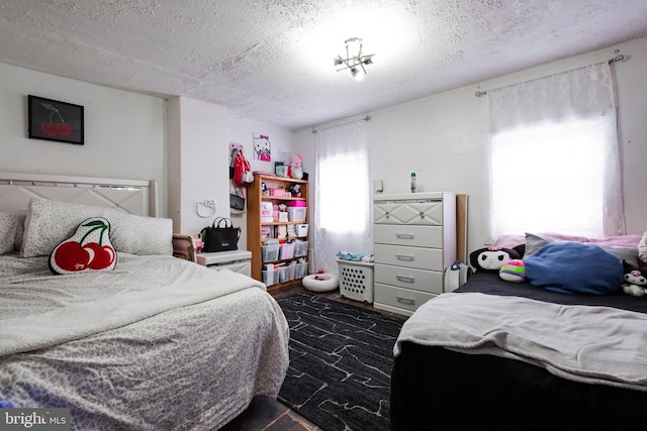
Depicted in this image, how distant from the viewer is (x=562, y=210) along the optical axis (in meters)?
2.31

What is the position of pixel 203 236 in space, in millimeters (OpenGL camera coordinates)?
(-1310, -232, -2975)

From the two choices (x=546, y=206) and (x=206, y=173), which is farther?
(x=206, y=173)

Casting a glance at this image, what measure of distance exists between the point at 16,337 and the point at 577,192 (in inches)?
134

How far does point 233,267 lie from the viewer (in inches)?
107

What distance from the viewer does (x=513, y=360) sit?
0.86 m

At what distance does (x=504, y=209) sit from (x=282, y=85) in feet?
8.14

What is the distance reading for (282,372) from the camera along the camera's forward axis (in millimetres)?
1474

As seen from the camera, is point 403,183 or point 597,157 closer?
point 597,157

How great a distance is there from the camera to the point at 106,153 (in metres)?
2.70

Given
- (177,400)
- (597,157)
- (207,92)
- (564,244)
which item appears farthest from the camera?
(207,92)

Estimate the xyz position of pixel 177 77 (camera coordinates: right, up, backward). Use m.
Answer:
(-1.36, 1.29, -2.53)

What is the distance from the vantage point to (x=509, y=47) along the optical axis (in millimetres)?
2131

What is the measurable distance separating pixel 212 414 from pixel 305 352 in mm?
917

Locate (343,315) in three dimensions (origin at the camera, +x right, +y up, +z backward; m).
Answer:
(0.20, -1.02, -2.78)

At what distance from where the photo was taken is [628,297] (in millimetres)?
1485

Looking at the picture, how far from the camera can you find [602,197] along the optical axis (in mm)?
2158

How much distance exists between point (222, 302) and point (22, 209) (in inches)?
85.4

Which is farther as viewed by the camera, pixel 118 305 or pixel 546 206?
pixel 546 206

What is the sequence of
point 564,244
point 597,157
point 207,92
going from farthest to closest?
point 207,92 → point 597,157 → point 564,244

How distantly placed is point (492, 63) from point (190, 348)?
3.03 m

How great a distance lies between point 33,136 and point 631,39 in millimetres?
4878

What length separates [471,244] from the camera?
2.82 m
